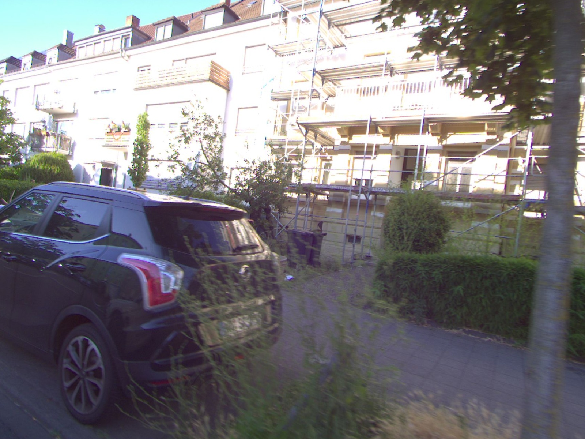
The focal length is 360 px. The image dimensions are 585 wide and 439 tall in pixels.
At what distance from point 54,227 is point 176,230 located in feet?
4.14

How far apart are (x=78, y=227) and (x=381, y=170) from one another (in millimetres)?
10861

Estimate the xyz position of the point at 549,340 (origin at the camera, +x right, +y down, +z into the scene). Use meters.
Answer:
(3.66, 1.66, 5.11)

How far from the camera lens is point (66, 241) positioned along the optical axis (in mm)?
2793

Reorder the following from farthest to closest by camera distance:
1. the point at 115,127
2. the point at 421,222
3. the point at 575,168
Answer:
1. the point at 115,127
2. the point at 421,222
3. the point at 575,168

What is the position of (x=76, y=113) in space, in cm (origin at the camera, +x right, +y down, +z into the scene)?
(-1557, -737, 2618)

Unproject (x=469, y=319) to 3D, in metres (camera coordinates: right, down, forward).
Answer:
(2.83, 1.53, 5.72)

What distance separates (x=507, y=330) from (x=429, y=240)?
233 centimetres

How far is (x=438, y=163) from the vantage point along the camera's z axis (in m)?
11.6

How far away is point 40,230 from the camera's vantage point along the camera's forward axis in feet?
9.78

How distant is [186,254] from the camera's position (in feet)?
7.84

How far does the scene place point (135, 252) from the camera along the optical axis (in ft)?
8.18

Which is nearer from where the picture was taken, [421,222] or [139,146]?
[421,222]

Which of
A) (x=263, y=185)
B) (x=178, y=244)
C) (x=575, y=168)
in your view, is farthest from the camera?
(x=263, y=185)

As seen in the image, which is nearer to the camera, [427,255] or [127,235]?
[127,235]

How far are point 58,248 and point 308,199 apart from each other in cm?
1333

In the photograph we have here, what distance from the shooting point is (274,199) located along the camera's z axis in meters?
9.92

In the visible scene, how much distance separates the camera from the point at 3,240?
317 centimetres

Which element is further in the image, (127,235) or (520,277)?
(520,277)

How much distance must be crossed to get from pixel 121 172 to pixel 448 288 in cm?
2221

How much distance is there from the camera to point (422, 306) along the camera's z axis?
19.6ft

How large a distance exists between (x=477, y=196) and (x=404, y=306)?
5.29 metres

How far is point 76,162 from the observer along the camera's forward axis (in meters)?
25.8
